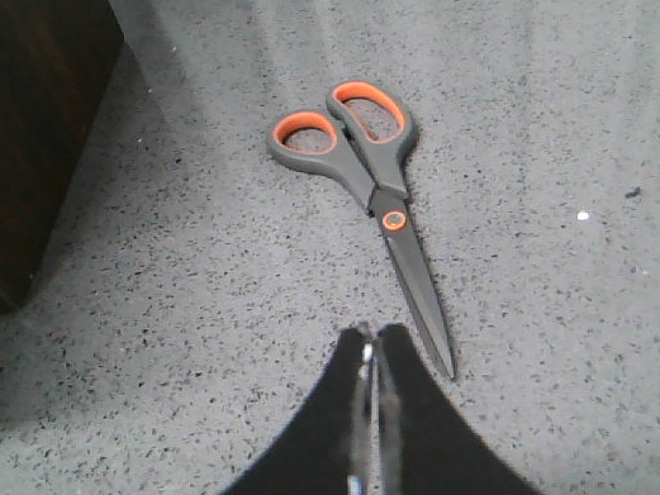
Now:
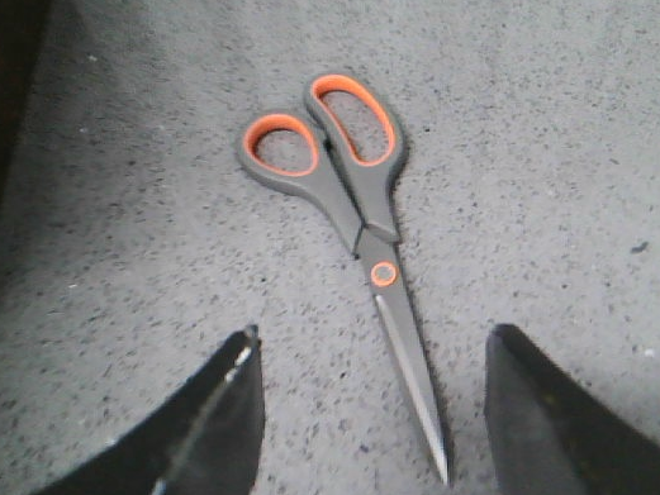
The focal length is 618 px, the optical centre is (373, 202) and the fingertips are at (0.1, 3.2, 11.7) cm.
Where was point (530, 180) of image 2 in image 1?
[529, 150]
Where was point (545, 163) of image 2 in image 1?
[542, 137]
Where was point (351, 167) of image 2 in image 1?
[366, 146]
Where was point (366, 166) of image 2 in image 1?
[379, 143]
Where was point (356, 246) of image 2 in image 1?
[370, 203]
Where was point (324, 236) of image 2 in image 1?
[342, 202]
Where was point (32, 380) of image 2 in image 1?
[82, 320]
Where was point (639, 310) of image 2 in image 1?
[635, 240]
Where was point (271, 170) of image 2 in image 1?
[296, 151]
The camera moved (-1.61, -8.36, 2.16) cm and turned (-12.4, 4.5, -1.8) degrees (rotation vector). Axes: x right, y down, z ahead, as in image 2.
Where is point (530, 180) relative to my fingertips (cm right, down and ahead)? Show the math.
Same point in image 1: (529, 150)
Lens distortion: small
With the camera's turn undone = (529, 150) rotated by (12.4, -4.5, 1.8) degrees = (487, 17)
Parallax in y = 17 − 180 = -163 px
Pixels from centre = 17 − 202 = -185 px
Depth = (focal length × move down − pixels from centre × move ahead) / parallax = (618 × (-8.36) − (-185) × 2.16) / (-163) = (-5166.48 − (-399.6)) / (-163) = -4766.88 / (-163) = 29.2 cm
Right of the camera = (x − centre x) × depth / focal length = (530 − 373) × 29.2 / 618 = 7.4 cm
Down from the camera = (y − centre y) × depth / focal length = (180 − 202) × 29.2 / 618 = -1.0 cm
From the fingertips = (right, down, depth) − fingertips = (7.4, -1.0, 29.2) − (0.1, 3.2, 11.7) = (7.3, -4.2, 17.5) cm
Between the fingers? no
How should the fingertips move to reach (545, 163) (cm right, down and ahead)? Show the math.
Same point in image 1: (542, 137)
Lens distortion: small
With the camera's turn undone = (542, 137) rotated by (12.4, -4.5, 1.8) degrees = (501, 4)
Parallax in y = 4 − 163 = -159 px
Pixels from centre = 4 − 202 = -198 px
Depth = (focal length × move down − pixels from centre × move ahead) / parallax = (618 × (-8.36) − (-198) × 2.16) / (-159) = (-5166.48 − (-427.68)) / (-159) = -4738.8 / (-159) = 29.8 cm
Right of the camera = (x − centre x) × depth / focal length = (545 − 373) × 29.8 / 618 = 8.3 cm
Down from the camera = (y − centre y) × depth / focal length = (163 − 202) × 29.8 / 618 = -1.9 cm
From the fingertips = (right, down, depth) − fingertips = (8.3, -1.9, 29.8) − (0.1, 3.2, 11.7) = (8.2, -5.1, 18.1) cm
Between the fingers? no
